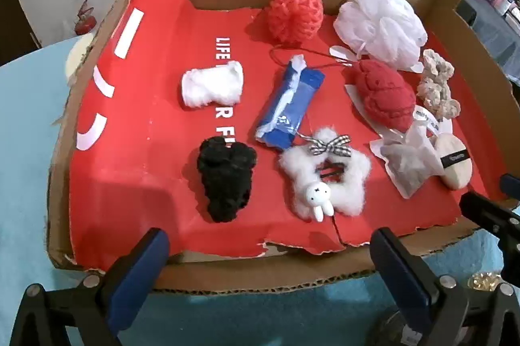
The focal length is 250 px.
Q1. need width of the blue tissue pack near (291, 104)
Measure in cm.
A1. I'd estimate 2.6 cm.

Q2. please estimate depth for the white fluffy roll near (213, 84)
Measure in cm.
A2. Close to 16.2 cm.

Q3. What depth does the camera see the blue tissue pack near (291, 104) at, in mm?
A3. Roughly 165 mm from the viewpoint.

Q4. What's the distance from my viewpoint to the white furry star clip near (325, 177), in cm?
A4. The depth is 15.0 cm.

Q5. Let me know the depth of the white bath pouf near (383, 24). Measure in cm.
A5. The depth is 18.6 cm.

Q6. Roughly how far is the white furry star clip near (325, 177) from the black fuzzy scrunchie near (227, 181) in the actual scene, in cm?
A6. Somewhere around 6.3 cm.

